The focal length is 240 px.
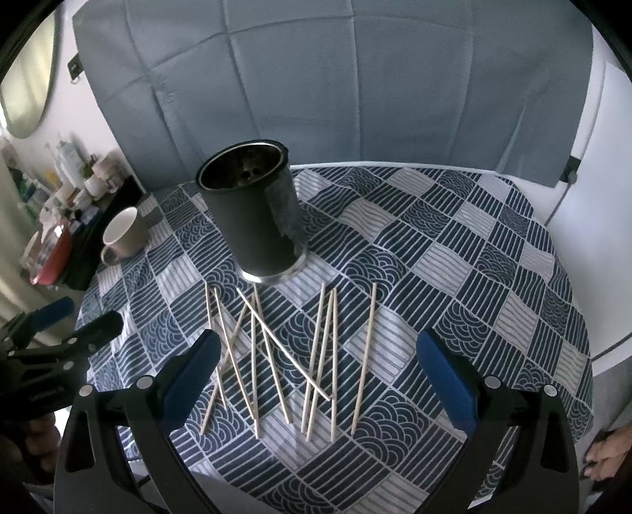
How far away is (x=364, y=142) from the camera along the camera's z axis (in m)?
0.44

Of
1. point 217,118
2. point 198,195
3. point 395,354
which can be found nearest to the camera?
point 395,354

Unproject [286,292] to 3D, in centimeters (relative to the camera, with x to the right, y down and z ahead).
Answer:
(-4.0, 4.1, 33.1)

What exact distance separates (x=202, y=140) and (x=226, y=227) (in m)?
0.33

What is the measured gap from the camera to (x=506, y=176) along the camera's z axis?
0.43 metres

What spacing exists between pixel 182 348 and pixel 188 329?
0.03 meters

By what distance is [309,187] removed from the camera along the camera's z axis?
458mm

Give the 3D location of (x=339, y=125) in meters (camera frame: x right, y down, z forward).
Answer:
(0.046, -0.265, 0.413)

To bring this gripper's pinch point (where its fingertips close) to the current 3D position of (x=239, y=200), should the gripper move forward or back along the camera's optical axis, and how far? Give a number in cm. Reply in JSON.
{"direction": "forward", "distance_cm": 9.6}

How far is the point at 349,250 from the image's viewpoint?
1.169 feet

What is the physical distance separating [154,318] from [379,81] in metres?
0.55

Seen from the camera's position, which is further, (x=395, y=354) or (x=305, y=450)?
(x=395, y=354)

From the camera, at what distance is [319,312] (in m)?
0.30

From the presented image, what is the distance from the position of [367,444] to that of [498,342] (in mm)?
215

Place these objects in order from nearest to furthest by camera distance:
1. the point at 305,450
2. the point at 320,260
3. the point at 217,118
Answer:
the point at 305,450 → the point at 320,260 → the point at 217,118

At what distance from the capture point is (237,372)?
268mm

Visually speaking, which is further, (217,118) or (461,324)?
(217,118)

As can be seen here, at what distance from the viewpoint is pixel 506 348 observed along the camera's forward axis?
0.788ft

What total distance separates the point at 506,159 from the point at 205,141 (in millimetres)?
691

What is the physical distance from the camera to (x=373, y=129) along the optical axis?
1.352 feet

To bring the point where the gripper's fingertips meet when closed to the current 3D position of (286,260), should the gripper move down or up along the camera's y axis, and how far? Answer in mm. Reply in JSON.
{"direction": "up", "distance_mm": 40}

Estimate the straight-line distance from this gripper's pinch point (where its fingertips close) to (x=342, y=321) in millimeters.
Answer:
176

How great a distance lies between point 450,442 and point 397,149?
0.51 m

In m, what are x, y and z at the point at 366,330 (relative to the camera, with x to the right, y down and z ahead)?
(0.063, 0.083, 0.288)

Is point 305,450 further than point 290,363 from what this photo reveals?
No

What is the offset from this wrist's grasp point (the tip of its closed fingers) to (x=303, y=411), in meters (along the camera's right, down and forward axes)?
(-0.015, 0.129, 0.107)

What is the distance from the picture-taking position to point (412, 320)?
0.938ft
